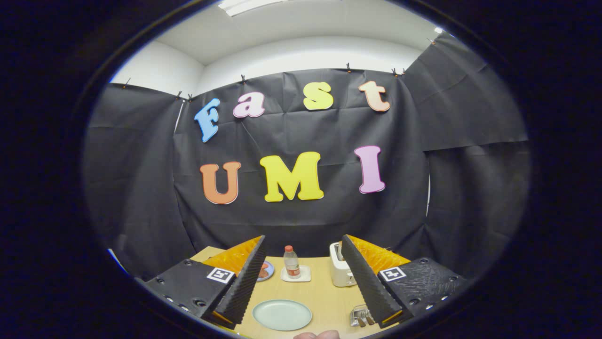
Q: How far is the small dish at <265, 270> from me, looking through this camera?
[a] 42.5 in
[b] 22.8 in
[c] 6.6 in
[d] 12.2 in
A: [b]
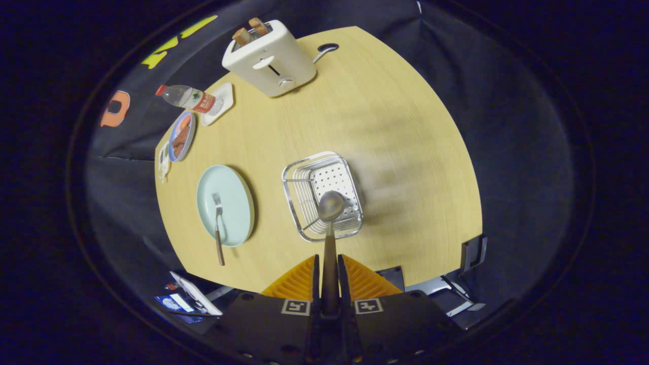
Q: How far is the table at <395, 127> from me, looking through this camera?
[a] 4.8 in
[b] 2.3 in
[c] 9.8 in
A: [c]
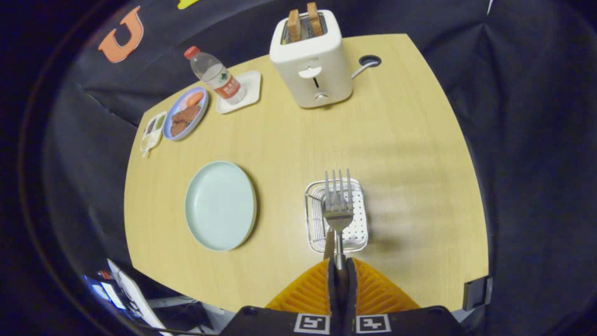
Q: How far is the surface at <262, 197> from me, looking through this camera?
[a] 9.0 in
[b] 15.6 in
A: [b]
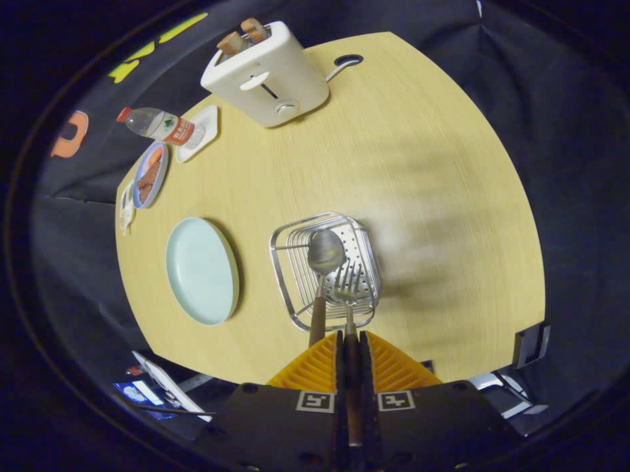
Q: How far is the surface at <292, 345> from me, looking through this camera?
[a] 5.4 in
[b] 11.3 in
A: [b]
